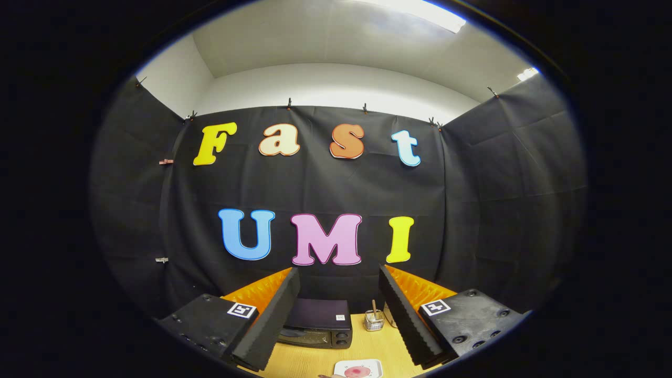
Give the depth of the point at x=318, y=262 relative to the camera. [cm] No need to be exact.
Approximately 80 centimeters
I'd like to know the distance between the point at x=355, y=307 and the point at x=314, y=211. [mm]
Approximately 672 millimeters
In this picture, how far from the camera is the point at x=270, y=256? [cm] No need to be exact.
Approximately 77 centimeters
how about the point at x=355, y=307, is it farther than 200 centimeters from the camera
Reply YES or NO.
NO
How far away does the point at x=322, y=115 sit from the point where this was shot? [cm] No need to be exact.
Approximately 93 centimeters
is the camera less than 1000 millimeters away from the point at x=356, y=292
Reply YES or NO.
YES
